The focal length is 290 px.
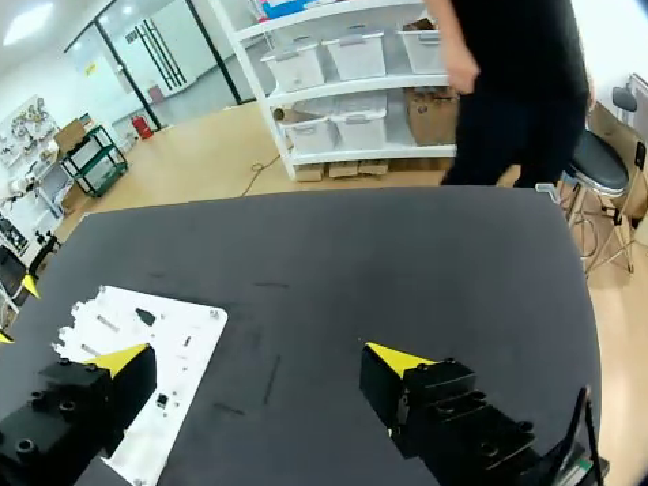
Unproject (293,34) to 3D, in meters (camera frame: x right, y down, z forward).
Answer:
(-0.122, -1.280, 1.429)

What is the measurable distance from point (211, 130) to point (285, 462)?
298.8 centimetres

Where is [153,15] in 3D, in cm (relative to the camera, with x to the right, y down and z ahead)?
(-179.5, -271.2, 210.9)

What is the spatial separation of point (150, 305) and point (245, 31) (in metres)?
1.337

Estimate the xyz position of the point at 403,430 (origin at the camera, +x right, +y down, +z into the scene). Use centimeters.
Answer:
(2.7, 5.5, 7.1)

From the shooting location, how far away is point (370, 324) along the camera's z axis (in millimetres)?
290

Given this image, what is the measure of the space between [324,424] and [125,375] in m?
0.209

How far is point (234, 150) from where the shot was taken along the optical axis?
2.133 m

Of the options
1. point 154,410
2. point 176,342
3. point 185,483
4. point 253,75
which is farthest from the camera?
point 253,75

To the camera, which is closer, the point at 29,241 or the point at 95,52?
the point at 29,241

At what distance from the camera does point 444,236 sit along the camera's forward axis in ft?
1.127

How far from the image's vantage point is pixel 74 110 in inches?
96.08

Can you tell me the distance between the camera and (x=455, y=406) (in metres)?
0.063

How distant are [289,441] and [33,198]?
4.055m

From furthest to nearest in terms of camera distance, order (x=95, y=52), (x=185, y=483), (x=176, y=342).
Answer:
(x=95, y=52) → (x=176, y=342) → (x=185, y=483)

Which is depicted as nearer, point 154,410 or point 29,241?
point 154,410

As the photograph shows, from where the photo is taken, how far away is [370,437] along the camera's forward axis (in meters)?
0.211

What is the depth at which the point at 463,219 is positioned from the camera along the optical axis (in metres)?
0.353

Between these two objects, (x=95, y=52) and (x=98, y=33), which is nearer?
(x=98, y=33)

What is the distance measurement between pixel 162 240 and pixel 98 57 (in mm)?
3989

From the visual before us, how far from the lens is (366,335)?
283 mm

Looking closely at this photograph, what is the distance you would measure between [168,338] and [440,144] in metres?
1.509

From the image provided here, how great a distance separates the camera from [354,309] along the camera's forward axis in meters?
0.307
